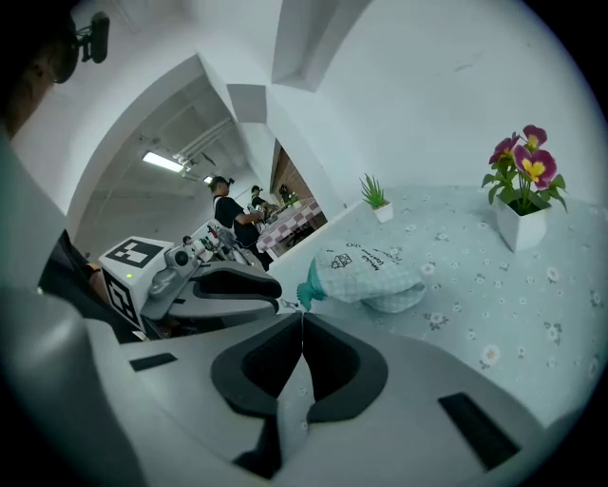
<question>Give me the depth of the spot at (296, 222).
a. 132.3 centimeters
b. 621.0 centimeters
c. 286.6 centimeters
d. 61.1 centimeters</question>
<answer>a. 132.3 centimeters</answer>
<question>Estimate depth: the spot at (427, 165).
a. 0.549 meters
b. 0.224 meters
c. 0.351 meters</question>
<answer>c. 0.351 meters</answer>
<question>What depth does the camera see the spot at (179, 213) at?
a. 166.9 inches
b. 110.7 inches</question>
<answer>a. 166.9 inches</answer>
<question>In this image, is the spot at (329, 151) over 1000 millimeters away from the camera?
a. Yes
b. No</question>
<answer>b. No</answer>
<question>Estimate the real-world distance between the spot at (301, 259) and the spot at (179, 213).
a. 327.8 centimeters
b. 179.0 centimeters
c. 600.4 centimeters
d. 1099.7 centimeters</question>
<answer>c. 600.4 centimeters</answer>
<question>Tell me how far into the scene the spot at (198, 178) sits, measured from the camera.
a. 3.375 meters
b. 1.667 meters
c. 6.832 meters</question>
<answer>a. 3.375 meters</answer>
